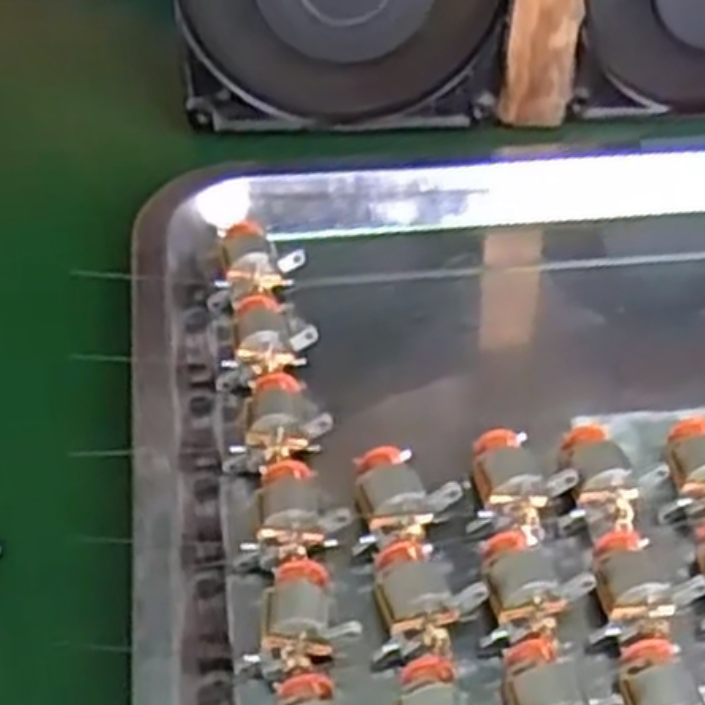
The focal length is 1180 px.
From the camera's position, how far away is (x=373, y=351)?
64.7 centimetres

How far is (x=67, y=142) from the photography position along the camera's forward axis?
51.8 cm

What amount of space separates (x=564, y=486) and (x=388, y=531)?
0.167 ft

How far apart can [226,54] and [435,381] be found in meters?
0.26

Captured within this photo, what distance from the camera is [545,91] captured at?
0.46m

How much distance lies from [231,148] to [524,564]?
25.4cm

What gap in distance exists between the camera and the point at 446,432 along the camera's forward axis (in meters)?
0.66

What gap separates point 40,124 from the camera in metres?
0.53

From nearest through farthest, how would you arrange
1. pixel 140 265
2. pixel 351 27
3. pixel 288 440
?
1. pixel 288 440
2. pixel 140 265
3. pixel 351 27

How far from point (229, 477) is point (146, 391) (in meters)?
0.04

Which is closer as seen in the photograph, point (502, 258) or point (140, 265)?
point (140, 265)

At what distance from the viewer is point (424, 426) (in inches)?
25.83

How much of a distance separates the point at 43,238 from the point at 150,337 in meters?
0.13

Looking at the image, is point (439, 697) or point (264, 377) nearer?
point (439, 697)

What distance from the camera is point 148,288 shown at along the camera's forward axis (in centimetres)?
38.2

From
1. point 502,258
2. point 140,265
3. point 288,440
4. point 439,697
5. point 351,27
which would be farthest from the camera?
point 502,258

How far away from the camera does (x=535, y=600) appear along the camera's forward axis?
0.989 ft

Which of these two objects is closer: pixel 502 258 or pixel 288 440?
pixel 288 440

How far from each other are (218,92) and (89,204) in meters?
0.07

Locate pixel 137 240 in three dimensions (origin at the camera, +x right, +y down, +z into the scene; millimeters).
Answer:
(-71, -36, 404)

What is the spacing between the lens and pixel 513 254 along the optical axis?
1.736 feet

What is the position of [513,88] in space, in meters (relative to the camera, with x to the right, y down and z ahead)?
(0.062, -0.100, 0.460)

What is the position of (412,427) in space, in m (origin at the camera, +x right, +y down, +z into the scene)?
(0.033, 0.042, 0.656)
